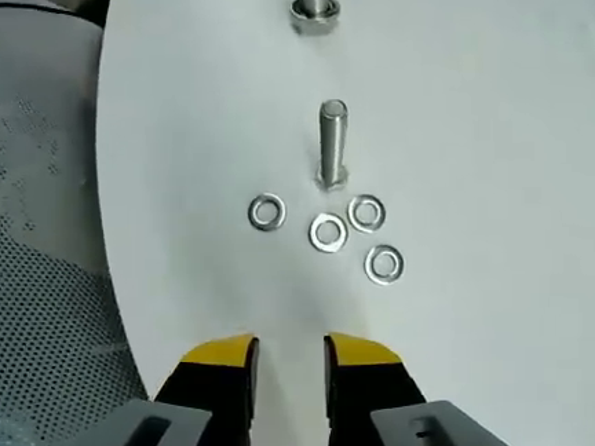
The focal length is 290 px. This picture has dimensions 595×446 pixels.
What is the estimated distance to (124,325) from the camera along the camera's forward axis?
0.463 ft

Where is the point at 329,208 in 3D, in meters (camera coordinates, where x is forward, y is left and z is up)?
(0.151, -0.017, 0.007)

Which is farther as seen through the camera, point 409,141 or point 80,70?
point 80,70

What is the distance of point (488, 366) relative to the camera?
0.12 meters

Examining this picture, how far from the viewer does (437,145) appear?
0.16 m

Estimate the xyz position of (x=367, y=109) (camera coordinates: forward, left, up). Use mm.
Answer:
(165, -43, 68)

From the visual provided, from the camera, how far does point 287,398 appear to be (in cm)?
12.8

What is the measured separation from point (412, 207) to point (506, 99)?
0.413 ft

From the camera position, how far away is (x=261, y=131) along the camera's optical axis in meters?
0.17

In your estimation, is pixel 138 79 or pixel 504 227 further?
pixel 138 79

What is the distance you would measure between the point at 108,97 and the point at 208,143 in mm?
121

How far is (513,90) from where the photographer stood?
16.4cm

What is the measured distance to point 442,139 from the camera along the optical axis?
15.7 centimetres

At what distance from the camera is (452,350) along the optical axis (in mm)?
128

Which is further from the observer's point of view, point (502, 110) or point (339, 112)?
point (502, 110)

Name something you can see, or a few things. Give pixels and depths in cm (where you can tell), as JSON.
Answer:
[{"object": "upright threaded stud", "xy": [331, 143], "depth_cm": 10.9}, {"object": "white desk", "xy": [533, 125]}]

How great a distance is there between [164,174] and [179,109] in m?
0.05

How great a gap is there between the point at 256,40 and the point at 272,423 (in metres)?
0.25
